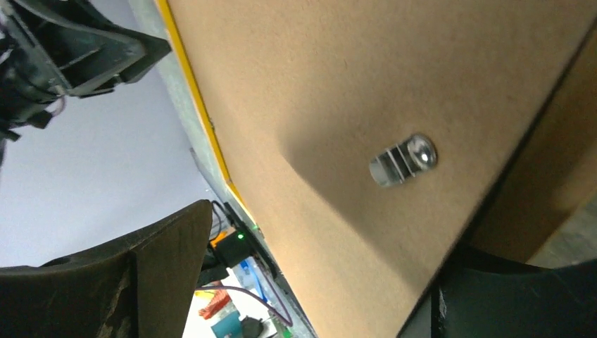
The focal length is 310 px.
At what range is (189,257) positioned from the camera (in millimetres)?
118

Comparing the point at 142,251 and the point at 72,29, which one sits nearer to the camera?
the point at 142,251

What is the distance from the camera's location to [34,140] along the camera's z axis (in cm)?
56.2

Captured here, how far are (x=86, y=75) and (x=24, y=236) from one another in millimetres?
578

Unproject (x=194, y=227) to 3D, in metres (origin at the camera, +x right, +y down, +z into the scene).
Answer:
(-0.044, 0.024, 0.124)

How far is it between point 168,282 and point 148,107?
644 mm

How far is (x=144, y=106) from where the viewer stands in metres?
0.65

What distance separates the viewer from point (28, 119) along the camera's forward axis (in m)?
0.34

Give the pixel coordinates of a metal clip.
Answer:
(403,160)

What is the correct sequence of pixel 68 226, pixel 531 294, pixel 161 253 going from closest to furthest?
pixel 531 294 < pixel 161 253 < pixel 68 226

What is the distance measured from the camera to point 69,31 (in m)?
0.28

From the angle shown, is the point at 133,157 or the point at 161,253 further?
the point at 133,157

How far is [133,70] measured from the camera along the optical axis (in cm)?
33.6

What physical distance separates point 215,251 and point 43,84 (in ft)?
1.29

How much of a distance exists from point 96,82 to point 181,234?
27.0 centimetres

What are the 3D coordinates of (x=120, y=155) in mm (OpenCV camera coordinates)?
(-407, -27, 674)

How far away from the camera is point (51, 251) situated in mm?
704

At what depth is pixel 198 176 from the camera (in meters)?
0.85
